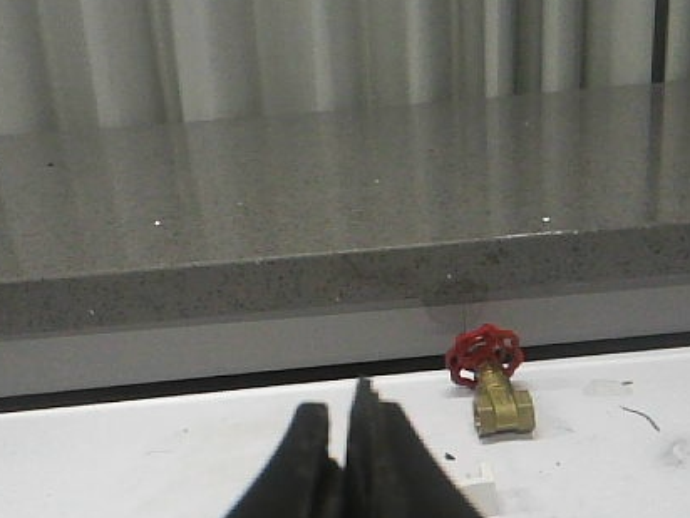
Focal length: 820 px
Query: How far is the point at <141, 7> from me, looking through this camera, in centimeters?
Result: I'd estimate 111.0 centimeters.
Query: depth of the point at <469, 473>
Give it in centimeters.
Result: I'd estimate 46.3 centimeters.
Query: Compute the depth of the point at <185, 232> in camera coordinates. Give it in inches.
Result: 24.9 inches, roughly.
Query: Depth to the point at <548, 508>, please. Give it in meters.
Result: Approximately 0.428 meters.
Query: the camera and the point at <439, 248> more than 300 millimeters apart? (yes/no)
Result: yes
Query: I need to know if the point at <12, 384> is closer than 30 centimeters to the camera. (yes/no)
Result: no
